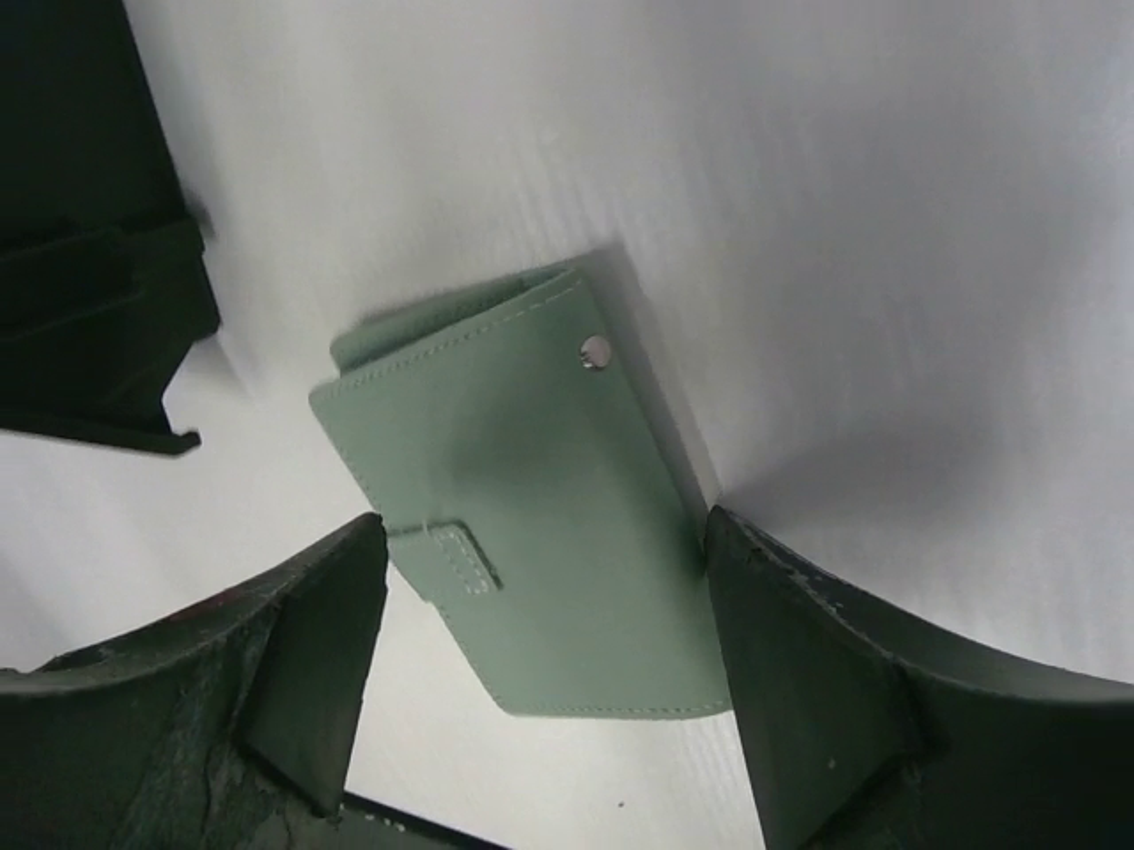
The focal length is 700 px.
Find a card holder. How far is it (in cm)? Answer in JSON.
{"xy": [509, 464], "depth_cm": 15.0}
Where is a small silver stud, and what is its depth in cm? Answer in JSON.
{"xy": [596, 353], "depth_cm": 13.3}
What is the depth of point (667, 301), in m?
0.13
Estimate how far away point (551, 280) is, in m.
0.13
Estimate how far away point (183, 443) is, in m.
0.19
